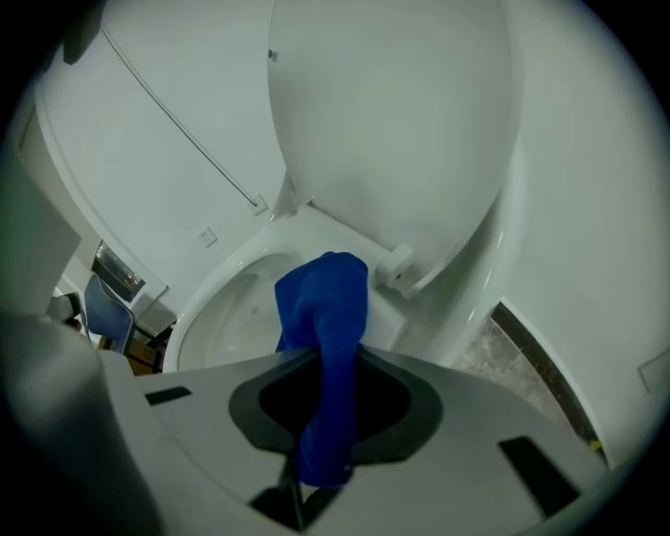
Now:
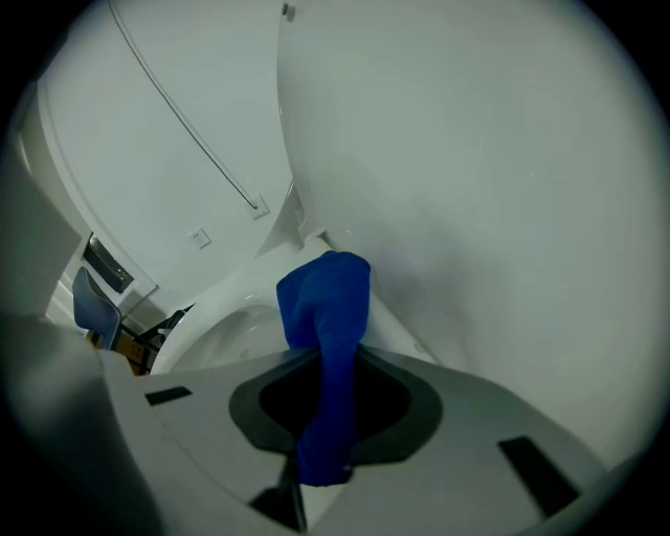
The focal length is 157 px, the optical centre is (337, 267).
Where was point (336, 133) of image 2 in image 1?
[308, 135]
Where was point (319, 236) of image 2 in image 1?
[307, 203]
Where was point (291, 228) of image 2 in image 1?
[287, 205]
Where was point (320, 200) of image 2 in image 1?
[305, 178]
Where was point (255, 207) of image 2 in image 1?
[256, 205]
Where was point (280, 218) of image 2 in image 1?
[278, 198]
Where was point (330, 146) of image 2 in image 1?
[306, 142]
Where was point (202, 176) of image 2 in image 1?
[206, 180]
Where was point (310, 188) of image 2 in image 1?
[298, 172]
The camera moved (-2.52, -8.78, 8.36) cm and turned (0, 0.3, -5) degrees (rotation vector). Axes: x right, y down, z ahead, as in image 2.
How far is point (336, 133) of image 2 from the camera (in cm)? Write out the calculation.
In image 1: (308, 135)
Lens distortion: too large to triangulate
Estimated depth ≈ 10.0 cm
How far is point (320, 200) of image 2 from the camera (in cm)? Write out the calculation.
In image 1: (305, 178)
Lens distortion: too large to triangulate
Estimated depth ≈ 17.6 cm
